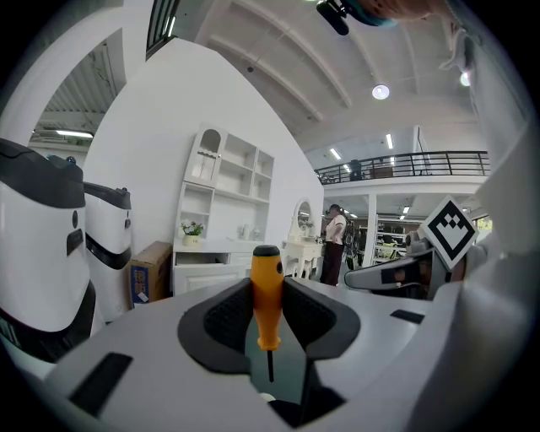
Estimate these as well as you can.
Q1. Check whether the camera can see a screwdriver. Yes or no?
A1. Yes.

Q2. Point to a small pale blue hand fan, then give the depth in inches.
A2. Small pale blue hand fan not visible.

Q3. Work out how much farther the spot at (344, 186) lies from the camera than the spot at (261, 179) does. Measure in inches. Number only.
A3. 104.5

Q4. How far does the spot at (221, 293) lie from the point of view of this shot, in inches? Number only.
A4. 3.0

